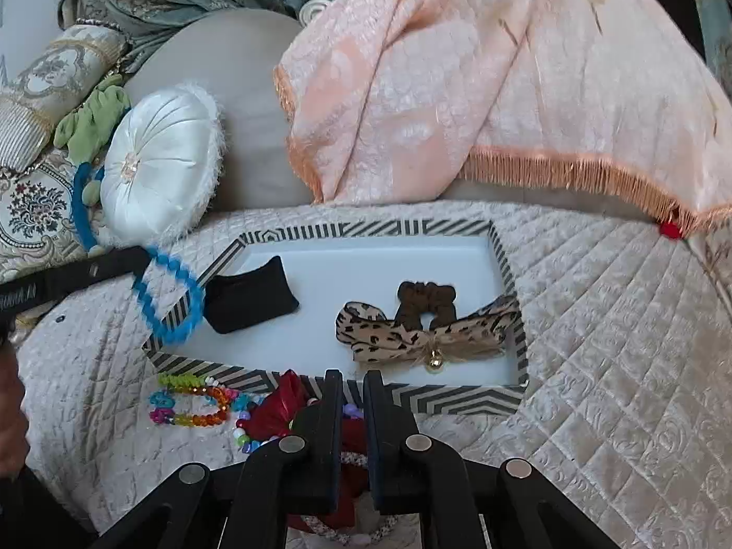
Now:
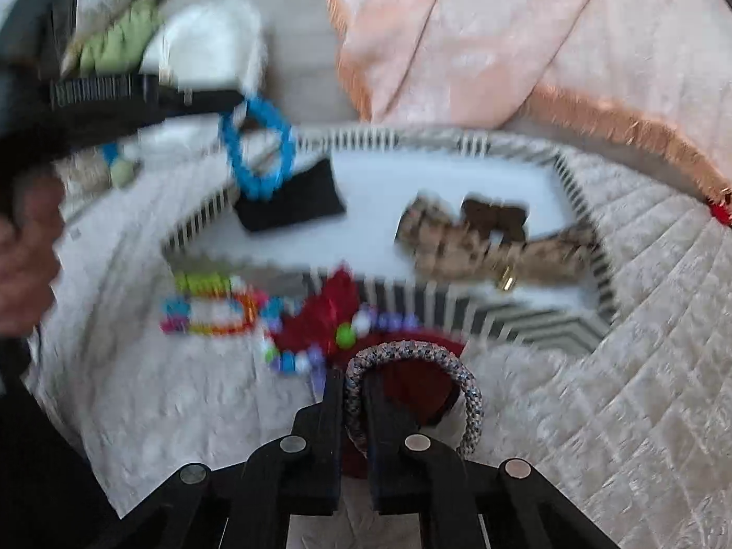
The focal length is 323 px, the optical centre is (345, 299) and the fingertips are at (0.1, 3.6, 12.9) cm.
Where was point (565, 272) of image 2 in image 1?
[489, 343]
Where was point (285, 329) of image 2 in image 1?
[252, 419]
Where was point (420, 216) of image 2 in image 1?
[351, 318]
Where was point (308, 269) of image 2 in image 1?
[264, 371]
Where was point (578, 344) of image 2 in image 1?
[499, 408]
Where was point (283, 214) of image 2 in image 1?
[243, 312]
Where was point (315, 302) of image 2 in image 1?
[273, 398]
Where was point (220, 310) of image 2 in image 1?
[199, 402]
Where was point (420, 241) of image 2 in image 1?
[354, 337]
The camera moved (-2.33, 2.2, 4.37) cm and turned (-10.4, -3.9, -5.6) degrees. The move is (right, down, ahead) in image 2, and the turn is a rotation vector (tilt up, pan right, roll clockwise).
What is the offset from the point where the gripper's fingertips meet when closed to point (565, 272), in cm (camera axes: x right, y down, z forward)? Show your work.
In image 1: (489, 343)
Lens distortion: too large to triangulate
Estimated depth ≈ 17.5 cm
Right of the camera ≈ 14.4 cm
Down from the camera ≈ -1.7 cm
From the fingertips = (right, down, depth) - fingertips = (14.4, -1.7, 17.5) - (0.1, 3.6, 12.9) = (14.3, -5.3, 4.6) cm
Would the fingertips close on that exact spot? no
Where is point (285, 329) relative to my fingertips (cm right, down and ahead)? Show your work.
In image 1: (252, 419)
Lens distortion: too large to triangulate
Estimated depth ≈ 18.4 cm
Right of the camera = (x - centre x) × depth / focal length = (285 - 345) × 18.4 / 323 = -3.4 cm
Down from the camera = (y - centre y) × depth / focal length = (329 - 299) × 18.4 / 323 = 1.7 cm
From the fingertips = (right, down, depth) - fingertips = (-3.4, 1.7, 18.4) - (0.1, 3.6, 12.9) = (-3.5, -1.9, 5.5) cm
Would the fingertips close on that exact spot? no
